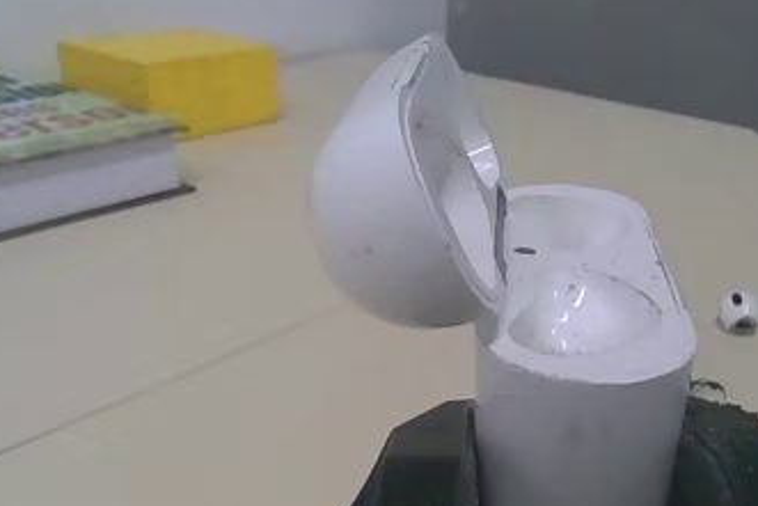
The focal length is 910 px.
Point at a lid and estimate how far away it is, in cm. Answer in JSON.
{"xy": [408, 177], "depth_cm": 7.1}
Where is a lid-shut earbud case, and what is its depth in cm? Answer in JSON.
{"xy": [555, 273], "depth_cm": 8.9}
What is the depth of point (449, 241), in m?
0.074
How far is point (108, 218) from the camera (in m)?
0.441
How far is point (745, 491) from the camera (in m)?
0.074
